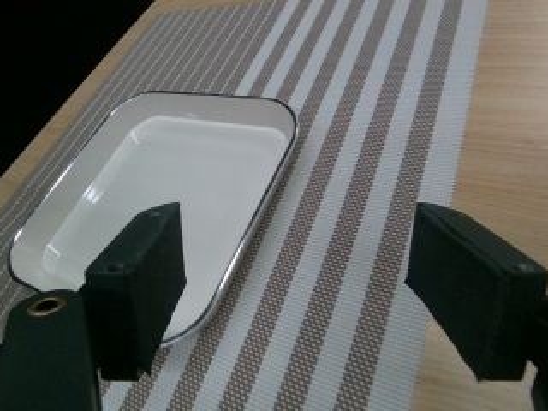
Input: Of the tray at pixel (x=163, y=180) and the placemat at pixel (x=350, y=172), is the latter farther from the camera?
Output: no
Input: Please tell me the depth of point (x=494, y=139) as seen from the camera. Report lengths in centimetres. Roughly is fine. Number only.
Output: 18
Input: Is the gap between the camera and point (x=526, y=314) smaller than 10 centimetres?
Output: yes
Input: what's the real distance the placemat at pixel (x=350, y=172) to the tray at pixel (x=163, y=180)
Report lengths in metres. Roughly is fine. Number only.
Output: 0.12
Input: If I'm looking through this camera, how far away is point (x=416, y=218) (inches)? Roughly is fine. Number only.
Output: 4
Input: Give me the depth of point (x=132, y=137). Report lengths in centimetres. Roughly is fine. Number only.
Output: 27
